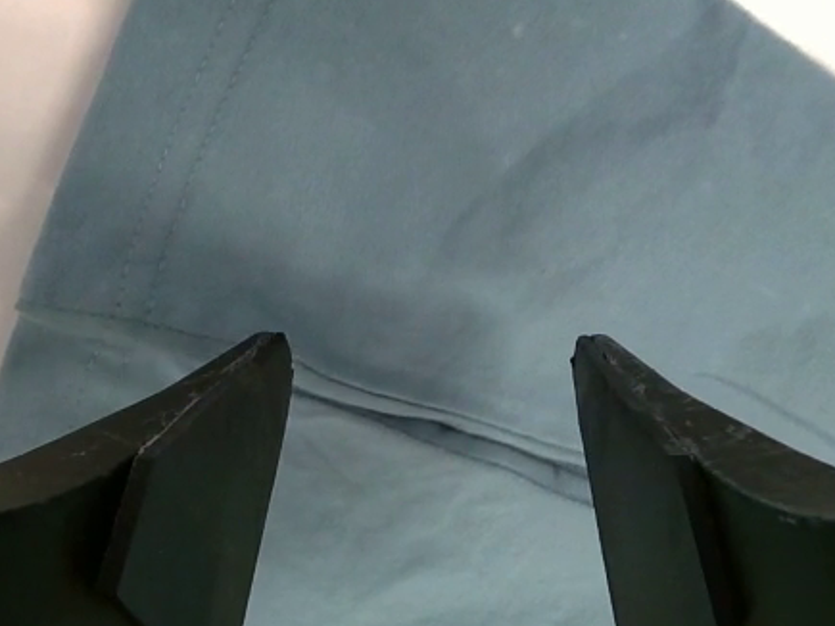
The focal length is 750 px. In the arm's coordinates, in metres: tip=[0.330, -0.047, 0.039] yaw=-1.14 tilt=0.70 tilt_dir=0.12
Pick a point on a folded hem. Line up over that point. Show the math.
Folded hem: pixel (438, 413)
Spot straight below the gripper: (408, 316)
Offset right in the picture ~ 0.007 m
Offset up in the picture ~ -0.025 m
Picture right, in the arm's axes = (cos(yaw), sin(yaw)) = (cos(-1.14), sin(-1.14)) = (0.418, -0.909)
Picture up, in the arm's axes = (-sin(yaw), cos(yaw)) = (0.909, 0.418)
Move = offset right * picture right + offset up * picture up = 0.007 * (0.418, -0.909) + (-0.025) * (0.909, 0.418) = (-0.020, -0.017) m
Goal = tip + move = (0.330, -0.047) + (-0.020, -0.017) = (0.310, -0.064) m
Distance to move = sqrt((-0.020)**2 + (-0.017)**2) = 0.026 m
Lined up before the move (within 0.02 m)? 0.026 >= 0.02, so no
